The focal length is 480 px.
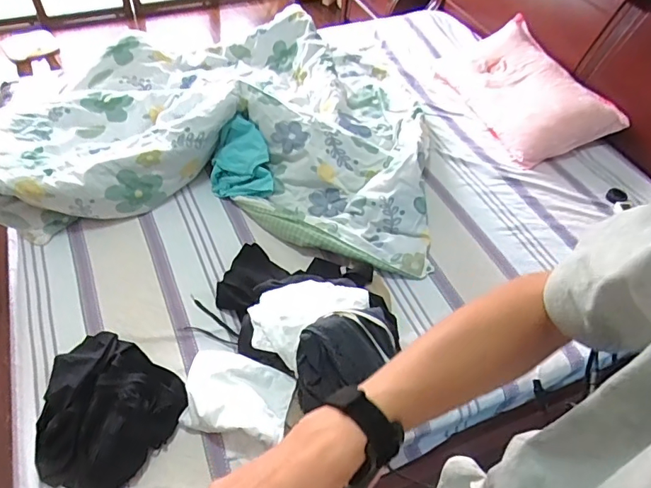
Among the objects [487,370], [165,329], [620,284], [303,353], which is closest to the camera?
[620,284]

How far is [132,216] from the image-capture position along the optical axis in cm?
137.4

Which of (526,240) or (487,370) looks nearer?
(487,370)

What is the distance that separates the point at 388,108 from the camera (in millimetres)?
1789

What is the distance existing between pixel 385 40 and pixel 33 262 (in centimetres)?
165.9

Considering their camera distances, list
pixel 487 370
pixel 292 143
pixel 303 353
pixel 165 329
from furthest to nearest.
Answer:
pixel 292 143, pixel 165 329, pixel 303 353, pixel 487 370

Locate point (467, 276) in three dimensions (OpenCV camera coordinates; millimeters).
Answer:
(403, 92, 1389)

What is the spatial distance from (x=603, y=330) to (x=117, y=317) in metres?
1.107

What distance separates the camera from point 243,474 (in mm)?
342

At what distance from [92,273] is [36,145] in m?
0.428

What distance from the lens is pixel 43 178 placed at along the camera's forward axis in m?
1.234

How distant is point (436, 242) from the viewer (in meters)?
1.399

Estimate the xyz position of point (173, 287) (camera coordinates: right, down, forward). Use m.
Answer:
(-0.407, 0.116, 1.258)

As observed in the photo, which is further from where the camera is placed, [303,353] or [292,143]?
[292,143]

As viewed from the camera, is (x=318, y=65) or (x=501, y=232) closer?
(x=501, y=232)

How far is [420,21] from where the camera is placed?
2224 mm

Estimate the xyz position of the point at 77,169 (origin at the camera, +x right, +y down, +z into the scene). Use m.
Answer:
(-0.689, -0.208, 1.290)

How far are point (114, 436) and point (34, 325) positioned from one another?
39.1 centimetres

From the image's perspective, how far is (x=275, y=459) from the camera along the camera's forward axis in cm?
34.0

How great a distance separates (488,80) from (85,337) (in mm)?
1625

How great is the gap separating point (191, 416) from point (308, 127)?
88.3 cm

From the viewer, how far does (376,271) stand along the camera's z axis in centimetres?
131.0

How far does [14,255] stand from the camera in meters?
1.355
